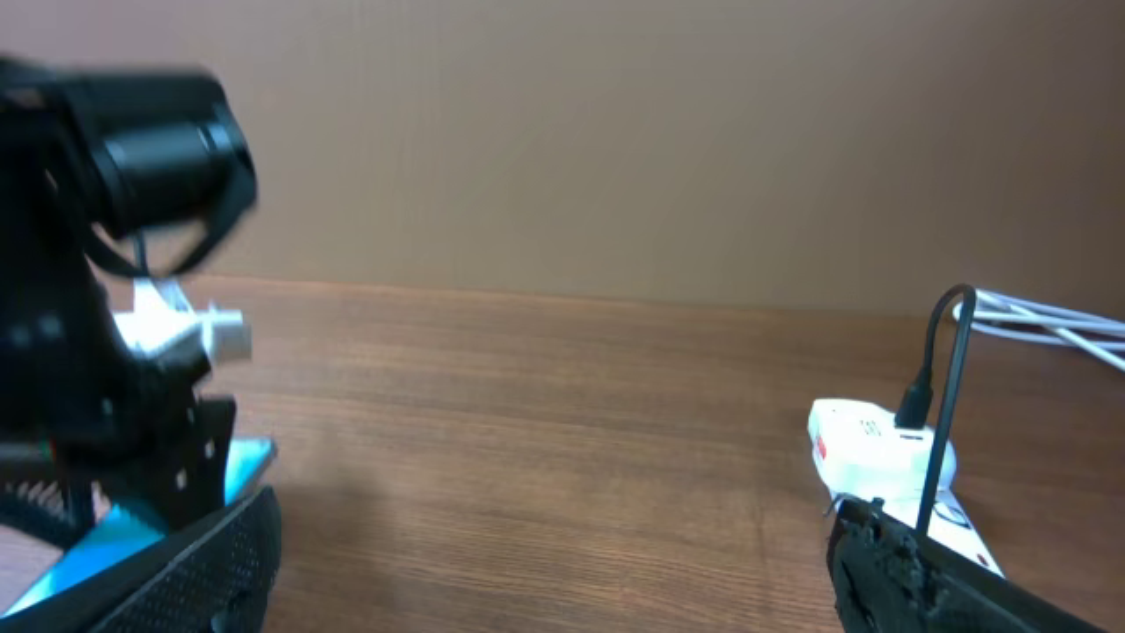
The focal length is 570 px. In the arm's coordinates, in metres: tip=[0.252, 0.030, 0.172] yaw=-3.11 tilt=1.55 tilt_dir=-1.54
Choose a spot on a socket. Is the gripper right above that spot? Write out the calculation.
Socket: at (869, 449)
Spot straight below the gripper: below the image
Gap right in the image ≈ 0.175 m
Gap up in the image ≈ 0.186 m
Image right, in the arm's axes = (cos(yaw), sin(yaw)) = (cos(-3.11), sin(-3.11)) = (-1.000, -0.032)
Image up, in the arm's axes = (-sin(yaw), cos(yaw)) = (0.032, -1.000)
Move = gap right * image right + gap up * image up = 0.175 * (-1.000, -0.032) + 0.186 * (0.032, -1.000) = (-0.169, -0.192) m
Goal = tip + move = (0.252, 0.030) + (-0.169, -0.192) = (0.083, -0.162) m
Distance to move = sqrt((-0.169)^2 + (-0.192)^2) = 0.256 m
Lined up (within 0.02 m)? 0.256 >= 0.02, so no
